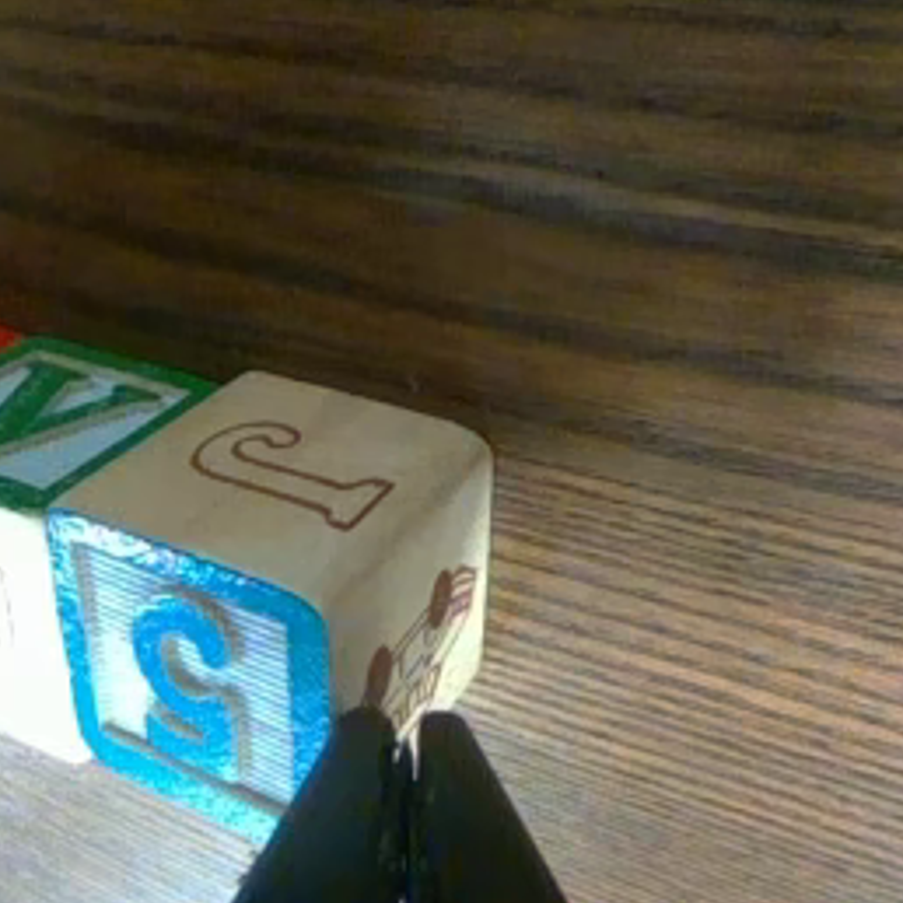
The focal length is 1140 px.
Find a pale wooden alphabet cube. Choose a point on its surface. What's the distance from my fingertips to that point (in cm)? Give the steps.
Where the fingertips would meet: pixel (393, 767), depth ≈ 9.5 cm
Pale wooden alphabet cube: pixel (271, 551), depth ≈ 9.5 cm
Ahead = object depth − fingertip depth = 9.5 − 9.5 = 0.0 cm
Right of the fingertips ≈ -1.0 cm
Down from the fingertips ≈ -1.8 cm
Distance = √(ahead² + right² + down²) = √(0.0² + (-1.0)² + (-1.8)²) = 2.1 cm
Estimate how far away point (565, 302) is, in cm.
10.2
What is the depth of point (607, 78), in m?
0.092
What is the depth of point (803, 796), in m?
0.109
